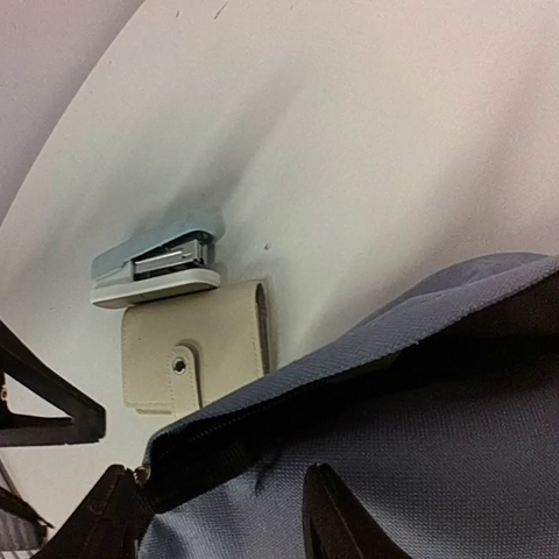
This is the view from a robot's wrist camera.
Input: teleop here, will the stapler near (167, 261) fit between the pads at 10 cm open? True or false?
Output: True.
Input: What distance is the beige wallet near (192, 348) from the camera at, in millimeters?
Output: Around 243 mm.
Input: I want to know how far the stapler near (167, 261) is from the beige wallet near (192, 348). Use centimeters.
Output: I'd say 6.1 cm.
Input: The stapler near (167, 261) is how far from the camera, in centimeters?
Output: Maybe 26.4 cm.
